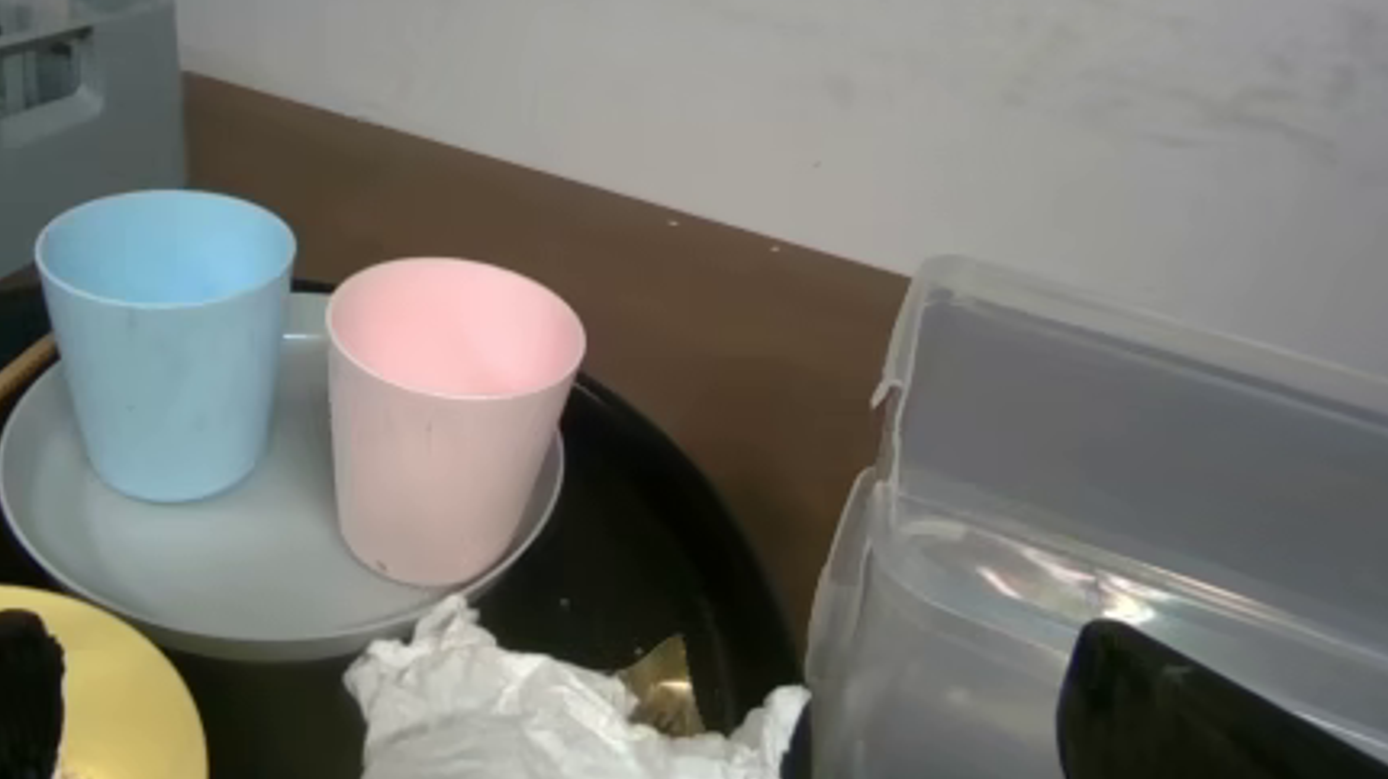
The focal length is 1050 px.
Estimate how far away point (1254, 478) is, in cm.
35.9
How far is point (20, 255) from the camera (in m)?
0.47
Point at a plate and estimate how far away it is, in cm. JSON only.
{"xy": [230, 568], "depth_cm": 33.0}
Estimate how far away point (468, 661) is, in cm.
27.4
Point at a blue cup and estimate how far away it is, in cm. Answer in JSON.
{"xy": [165, 259], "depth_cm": 35.3}
